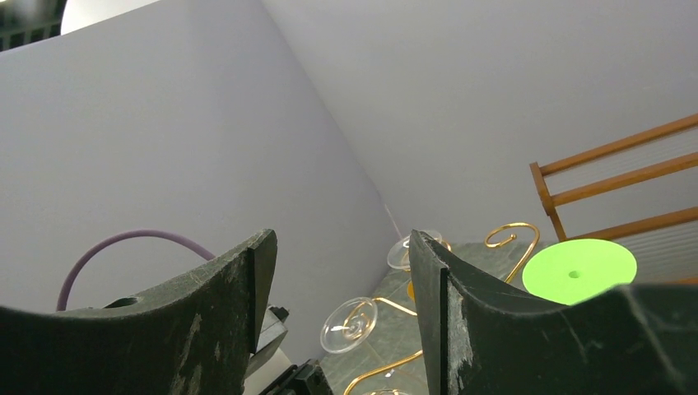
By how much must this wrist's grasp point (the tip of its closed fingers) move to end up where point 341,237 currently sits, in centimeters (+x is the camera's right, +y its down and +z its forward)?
(-3.4, 9.6, 83.7)

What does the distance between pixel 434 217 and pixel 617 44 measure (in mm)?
580

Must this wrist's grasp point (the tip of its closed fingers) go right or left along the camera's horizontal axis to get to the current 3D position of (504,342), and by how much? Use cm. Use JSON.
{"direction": "right", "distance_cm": 2.9}

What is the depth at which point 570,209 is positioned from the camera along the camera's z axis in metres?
0.74

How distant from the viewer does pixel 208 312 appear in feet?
0.27

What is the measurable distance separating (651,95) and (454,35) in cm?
33.5

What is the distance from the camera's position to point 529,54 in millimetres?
618

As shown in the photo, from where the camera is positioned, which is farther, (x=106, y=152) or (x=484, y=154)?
(x=484, y=154)

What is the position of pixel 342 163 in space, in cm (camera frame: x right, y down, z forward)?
(-3.6, -9.3, 102.7)

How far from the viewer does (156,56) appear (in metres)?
0.74

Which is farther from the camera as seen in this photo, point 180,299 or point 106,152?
point 106,152

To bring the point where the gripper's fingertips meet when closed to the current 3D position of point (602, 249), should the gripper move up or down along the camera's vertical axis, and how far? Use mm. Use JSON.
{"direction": "down", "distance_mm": 22}

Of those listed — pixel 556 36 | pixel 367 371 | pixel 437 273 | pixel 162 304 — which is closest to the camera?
pixel 162 304

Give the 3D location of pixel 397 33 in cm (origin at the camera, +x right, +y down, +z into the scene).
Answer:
(8.8, -34.1, 74.7)

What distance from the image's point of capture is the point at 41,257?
59.3cm

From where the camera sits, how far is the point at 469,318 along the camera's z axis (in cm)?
7.1

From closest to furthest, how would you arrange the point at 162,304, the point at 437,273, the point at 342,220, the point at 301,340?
the point at 162,304
the point at 437,273
the point at 301,340
the point at 342,220

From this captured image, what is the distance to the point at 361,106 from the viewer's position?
0.93 meters

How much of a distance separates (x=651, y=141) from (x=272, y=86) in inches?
30.52

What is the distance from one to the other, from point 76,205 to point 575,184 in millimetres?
801

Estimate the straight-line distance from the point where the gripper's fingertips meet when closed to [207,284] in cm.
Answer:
6.8

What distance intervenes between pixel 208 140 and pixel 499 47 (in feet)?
2.04

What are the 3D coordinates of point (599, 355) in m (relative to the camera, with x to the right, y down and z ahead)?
(0.027, 0.017, 0.038)

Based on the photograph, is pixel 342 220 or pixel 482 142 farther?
pixel 342 220

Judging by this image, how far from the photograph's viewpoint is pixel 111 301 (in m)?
0.64

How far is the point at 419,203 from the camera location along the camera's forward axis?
1011 millimetres

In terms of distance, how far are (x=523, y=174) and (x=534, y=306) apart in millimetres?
762
